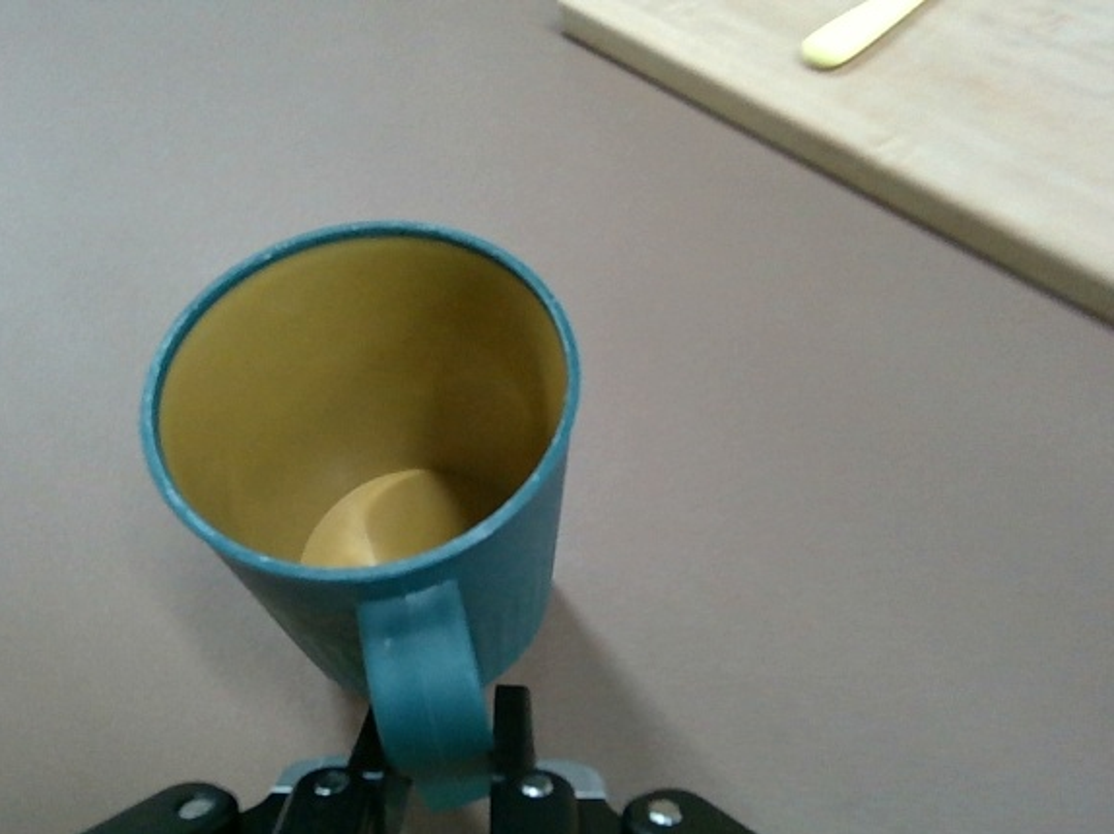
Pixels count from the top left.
### With one ping from a sonar on the camera, would it pick up the echo off the teal handle after the one off the cup?
no

### Trimming the picture strip by strip from its bottom, does the cup survive longer than the teal handle?
yes

